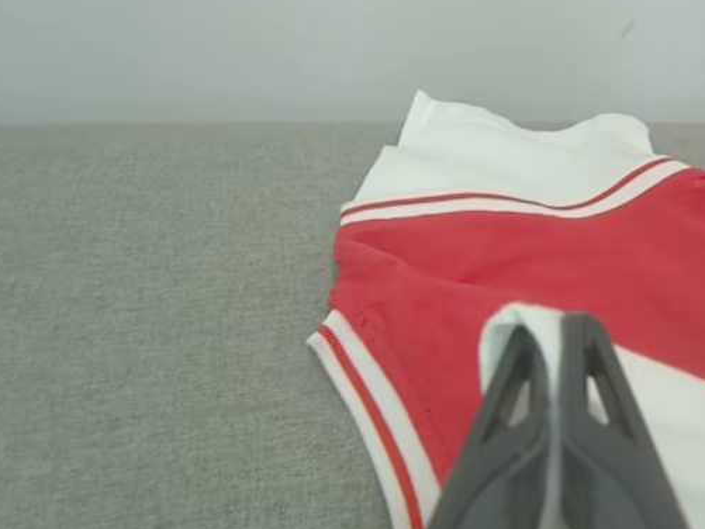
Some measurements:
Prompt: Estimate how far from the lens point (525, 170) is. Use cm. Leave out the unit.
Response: 31.0

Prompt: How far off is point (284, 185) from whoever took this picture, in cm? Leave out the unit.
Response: 31.5

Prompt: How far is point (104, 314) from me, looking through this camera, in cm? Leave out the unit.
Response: 25.0

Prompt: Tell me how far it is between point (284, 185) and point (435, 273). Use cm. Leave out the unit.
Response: 9.5

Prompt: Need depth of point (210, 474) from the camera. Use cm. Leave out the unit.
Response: 19.9

